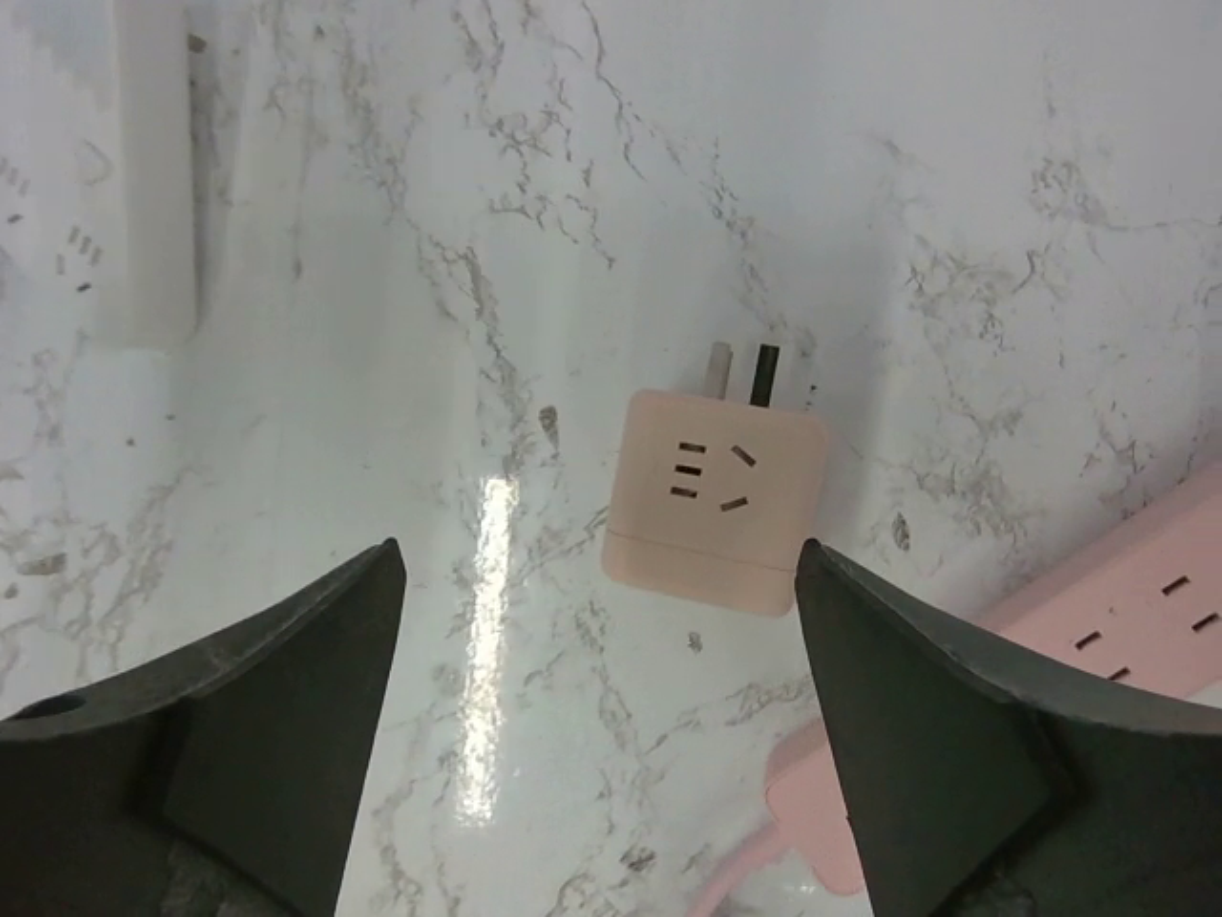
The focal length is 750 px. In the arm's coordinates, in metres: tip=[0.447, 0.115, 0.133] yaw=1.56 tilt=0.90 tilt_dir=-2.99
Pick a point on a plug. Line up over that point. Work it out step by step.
Plug: at (715, 495)
Going straight down, the gripper lands at: (644, 537)
Error right in the picture ≈ 0.020 m
Error up in the picture ≈ 0.012 m
Picture right, in the arm's axes = (cos(yaw), sin(yaw)) = (cos(1.56), sin(1.56)) = (0.011, 1.000)
Picture up, in the arm's axes = (-sin(yaw), cos(yaw)) = (-1.000, 0.011)
Move = error right × picture right + error up × picture up = 0.020 × (0.011, 1.000) + 0.012 × (-1.000, 0.011) = (-0.012, 0.020) m
Target = tip + move = (0.447, 0.115) + (-0.012, 0.020) = (0.435, 0.135) m
Length of the move = √((-0.012)² + 0.020²) = 0.023 m
Lined up before moving (within 0.02 m)? 0.023 ≥ 0.02, so no
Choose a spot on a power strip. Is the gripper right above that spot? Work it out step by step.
Power strip: at (96, 128)
Going straight down, the gripper lands at: (644, 537)
Error right in the picture ≈ -0.199 m
Error up in the picture ≈ 0.143 m
Picture right, in the arm's axes = (cos(yaw), sin(yaw)) = (cos(1.56), sin(1.56)) = (0.011, 1.000)
Picture up, in the arm's axes = (-sin(yaw), cos(yaw)) = (-1.000, 0.011)
Move = error right × picture right + error up × picture up = -0.199 × (0.011, 1.000) + 0.143 × (-1.000, 0.011) = (-0.145, -0.197) m
Target = tip + move = (0.447, 0.115) + (-0.145, -0.197) = (0.302, -0.082) m
Length of the move = √((-0.145)² + (-0.197)²) = 0.245 m
Lined up (within 0.02 m)? 0.245 ≥ 0.02, so no
